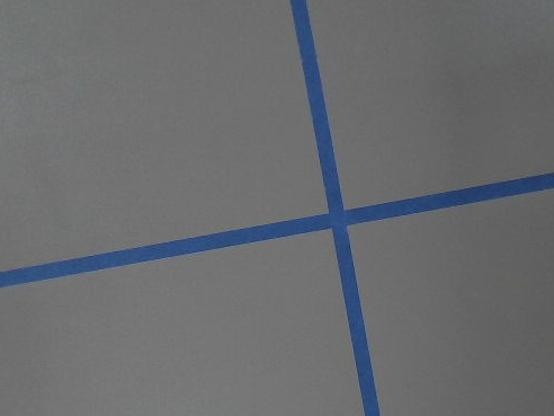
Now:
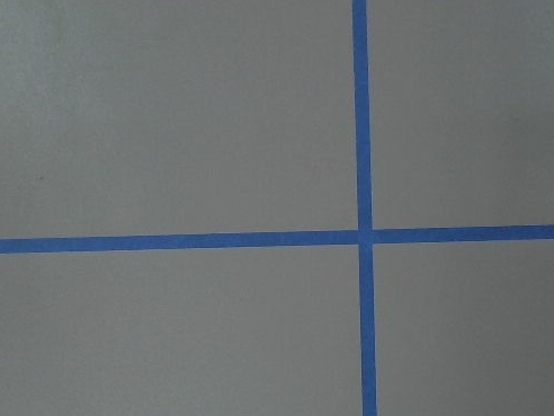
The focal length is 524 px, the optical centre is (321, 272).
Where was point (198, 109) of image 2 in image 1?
[138, 109]
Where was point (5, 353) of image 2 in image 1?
out of view
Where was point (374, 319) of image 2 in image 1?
[360, 305]
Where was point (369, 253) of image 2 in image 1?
[345, 235]
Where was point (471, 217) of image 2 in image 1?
[447, 181]
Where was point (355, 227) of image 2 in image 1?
[325, 210]
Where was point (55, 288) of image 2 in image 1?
[18, 323]
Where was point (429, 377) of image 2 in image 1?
[427, 357]
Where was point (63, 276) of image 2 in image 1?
[24, 309]
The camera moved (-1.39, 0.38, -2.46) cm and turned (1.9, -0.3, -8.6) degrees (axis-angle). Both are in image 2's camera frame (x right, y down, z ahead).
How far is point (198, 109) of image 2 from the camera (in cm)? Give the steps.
In image 1: (138, 109)
Lens distortion: small
Without the rotation = (138, 109) rotated by (-1.9, 0.3, 8.6) degrees = (168, 103)
Disparity in x = 168 - 198 = -30 px
Pixels from centre = 168 - 321 = -153 px
Depth = (focal length * move right - pixels from centre * move ahead) / disparity = (524 * (-1.39) - (-153) * (-2.46)) / (-30) = (-728.36 - 376.38) / (-30) = -1104.74 / (-30) = 36.8 cm
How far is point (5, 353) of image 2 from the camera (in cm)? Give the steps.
In image 1: out of view, so can't triangulate
Depth ≈ 36.9 cm
